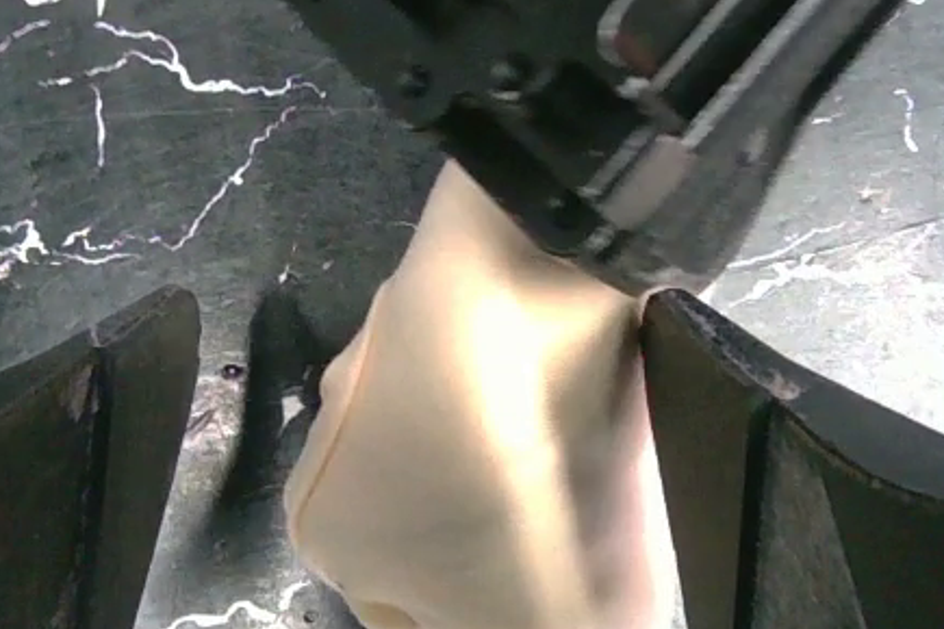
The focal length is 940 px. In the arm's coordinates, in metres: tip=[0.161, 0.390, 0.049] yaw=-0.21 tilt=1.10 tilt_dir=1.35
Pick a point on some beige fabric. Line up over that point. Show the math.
Beige fabric: at (474, 489)
Where the gripper would land: (416, 307)
Error right in the picture ≈ 0.008 m
Error up in the picture ≈ -0.027 m
Picture right, in the arm's axes = (cos(yaw), sin(yaw)) = (cos(-0.21), sin(-0.21)) = (0.978, -0.208)
Picture up, in the arm's axes = (-sin(yaw), cos(yaw)) = (0.208, 0.978)
Move = error right × picture right + error up × picture up = 0.008 × (0.978, -0.208) + (-0.027) × (0.208, 0.978) = (0.002, -0.028) m
Goal = tip + move = (0.161, 0.390) + (0.002, -0.028) = (0.163, 0.362) m
Distance to move = √(0.002² + (-0.028)²) = 0.028 m
Lined up to begin with (within 0.02 m)? 0.028 ≥ 0.02, so no
